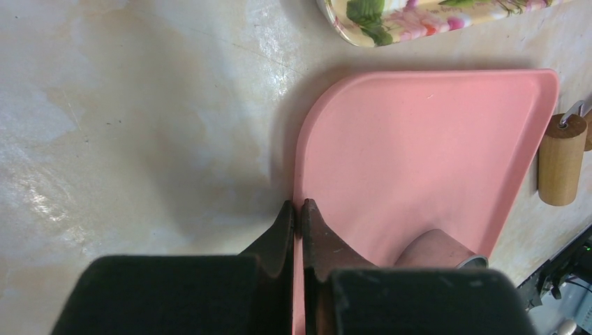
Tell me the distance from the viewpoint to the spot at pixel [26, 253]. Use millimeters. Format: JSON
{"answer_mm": 100}
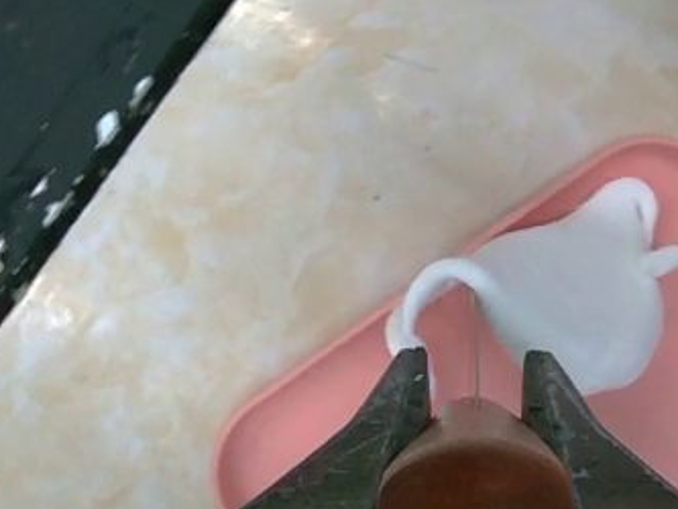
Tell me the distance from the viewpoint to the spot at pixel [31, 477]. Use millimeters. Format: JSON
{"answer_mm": 341}
